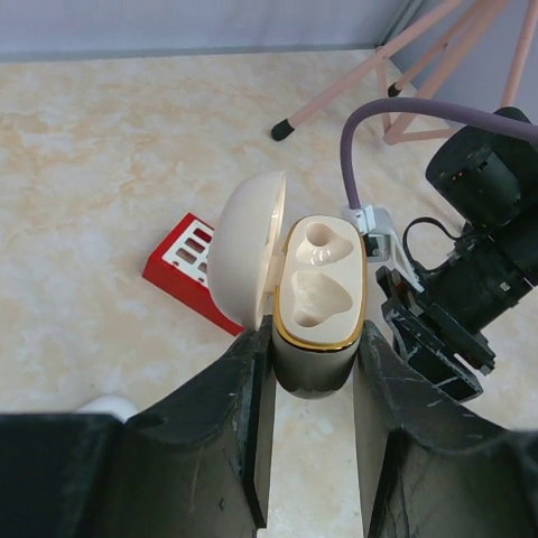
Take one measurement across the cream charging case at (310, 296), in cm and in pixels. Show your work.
True span ≈ 4.8 cm
Edge pixels: (230, 199), (354, 350)
Apparent span = √((354 − 230)² + (350 − 199)²) = 195 px
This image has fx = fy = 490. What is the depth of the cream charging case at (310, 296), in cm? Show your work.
Distance = focal length × true span ÷ apparent span = 490 × 4.8 ÷ 195 = 12.1 cm
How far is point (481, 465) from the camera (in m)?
0.04
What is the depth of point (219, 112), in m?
0.58
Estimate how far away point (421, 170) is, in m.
0.72
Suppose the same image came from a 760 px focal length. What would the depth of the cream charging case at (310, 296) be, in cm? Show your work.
Distance = focal length × true span ÷ apparent span = 760 × 4.8 ÷ 195 = 18.7 cm
